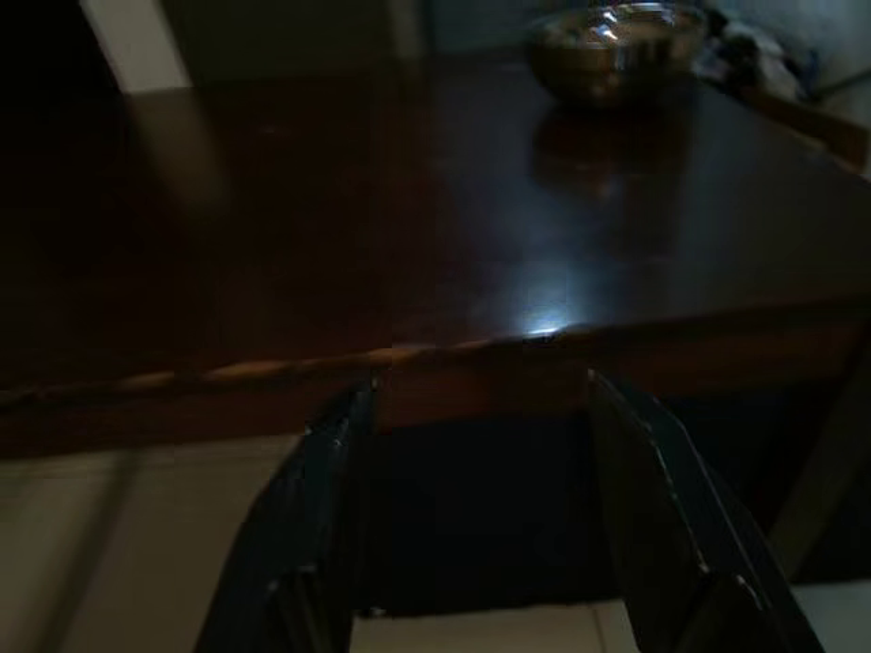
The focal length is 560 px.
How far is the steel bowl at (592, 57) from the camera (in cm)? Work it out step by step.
Actual span ≈ 14.3 cm
Edge pixels: (531, 65), (701, 44)
Span in pixels = √((701 − 531)² + (65 − 44)²) = 171 px
Depth = focal length × actual span / span in pixels = 560 × 14.3 / 171 = 46.8 cm
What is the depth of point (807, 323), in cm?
27.6
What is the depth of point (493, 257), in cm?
34.4
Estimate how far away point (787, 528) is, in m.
0.418
